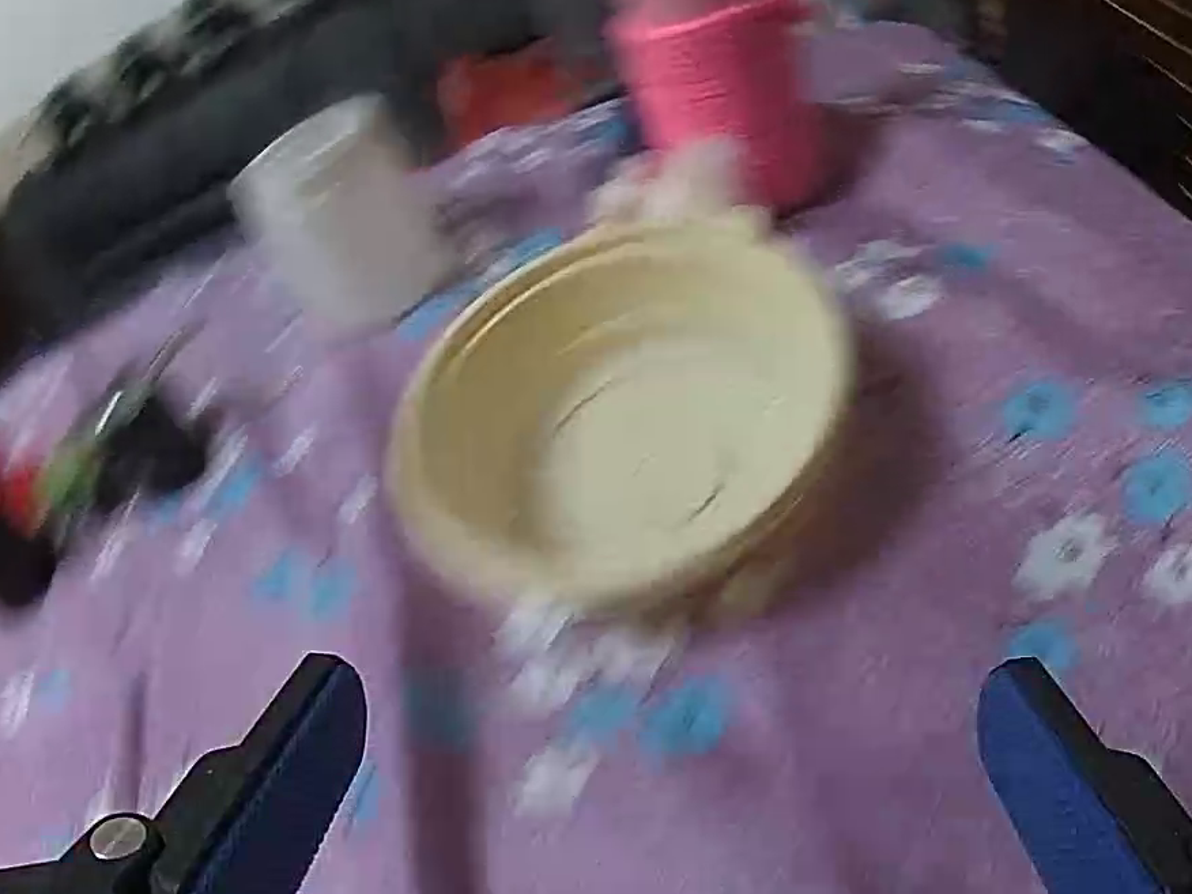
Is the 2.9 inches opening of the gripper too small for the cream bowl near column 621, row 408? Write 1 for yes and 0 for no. 1
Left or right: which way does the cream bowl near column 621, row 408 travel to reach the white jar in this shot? left
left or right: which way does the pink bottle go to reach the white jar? left
